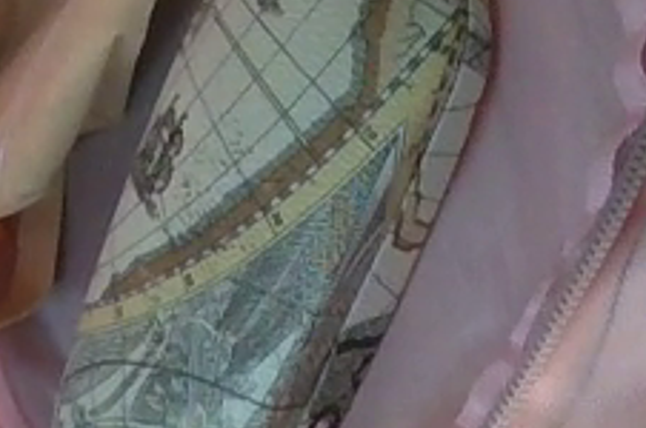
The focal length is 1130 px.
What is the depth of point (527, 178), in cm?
19.7
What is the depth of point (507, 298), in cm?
20.1
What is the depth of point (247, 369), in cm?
22.1
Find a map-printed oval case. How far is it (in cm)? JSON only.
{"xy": [270, 243], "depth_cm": 21.5}
